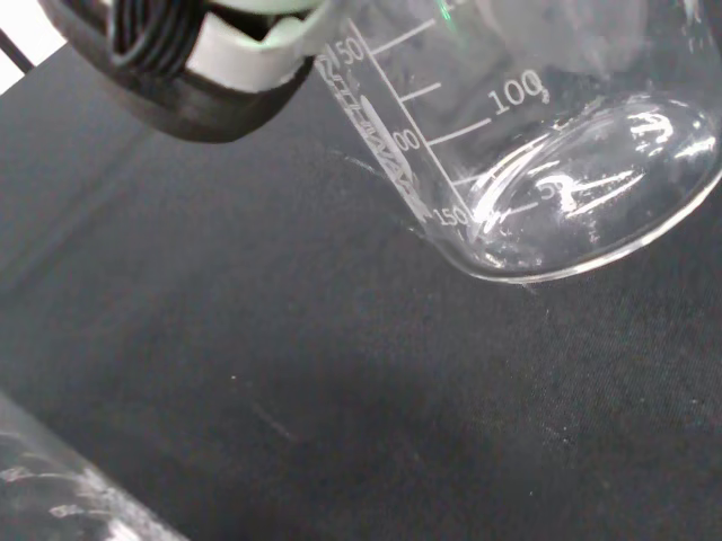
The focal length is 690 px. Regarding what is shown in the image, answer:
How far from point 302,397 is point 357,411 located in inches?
0.82

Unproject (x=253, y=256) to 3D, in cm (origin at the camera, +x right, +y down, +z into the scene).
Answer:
(-4.5, -0.6, 27.7)

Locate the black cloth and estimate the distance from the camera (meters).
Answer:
(339,372), 0.217 meters

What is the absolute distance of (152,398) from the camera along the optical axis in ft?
0.790

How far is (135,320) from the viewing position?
0.276m

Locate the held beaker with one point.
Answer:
[542,148]

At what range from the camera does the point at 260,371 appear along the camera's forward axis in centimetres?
23.0

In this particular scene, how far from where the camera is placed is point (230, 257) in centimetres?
28.2

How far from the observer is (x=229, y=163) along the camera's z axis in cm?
33.7

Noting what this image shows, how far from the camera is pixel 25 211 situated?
38.6 cm

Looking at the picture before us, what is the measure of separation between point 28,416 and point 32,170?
0.213 meters

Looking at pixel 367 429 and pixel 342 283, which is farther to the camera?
pixel 342 283

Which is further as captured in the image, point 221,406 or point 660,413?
point 221,406

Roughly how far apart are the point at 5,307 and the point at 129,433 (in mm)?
131

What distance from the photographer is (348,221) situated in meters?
0.270

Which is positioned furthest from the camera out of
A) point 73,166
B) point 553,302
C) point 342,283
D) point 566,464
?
point 73,166

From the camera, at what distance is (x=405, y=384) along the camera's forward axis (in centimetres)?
20.3

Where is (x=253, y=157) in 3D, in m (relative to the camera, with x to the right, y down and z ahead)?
(-0.054, -0.056, 0.334)

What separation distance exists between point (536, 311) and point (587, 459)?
5.0 cm
